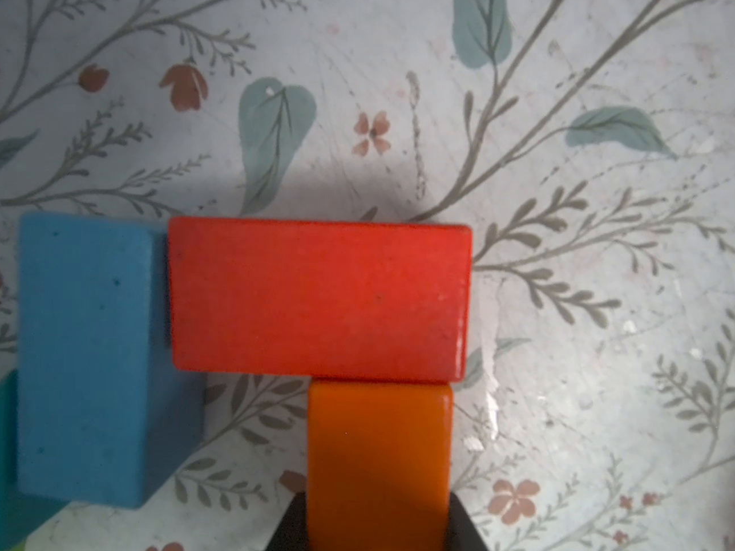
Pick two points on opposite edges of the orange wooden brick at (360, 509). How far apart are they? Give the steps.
Actual size ≈ 2.9 cm
Endpoints: (307, 508), (448, 512)
Apparent size = √((448 − 307)² + (512 − 508)²) = 141 px
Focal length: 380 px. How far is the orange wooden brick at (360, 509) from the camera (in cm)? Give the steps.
Distance from the camera = focal length × actual size ÷ apparent size = 380 × 2.9 ÷ 141 = 7.8 cm
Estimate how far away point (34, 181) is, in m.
0.10
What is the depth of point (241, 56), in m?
0.10
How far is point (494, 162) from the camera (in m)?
0.10
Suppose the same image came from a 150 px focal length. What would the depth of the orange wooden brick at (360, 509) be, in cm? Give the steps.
Distance from the camera = focal length × actual size ÷ apparent size = 150 × 2.9 ÷ 141 = 3.1 cm
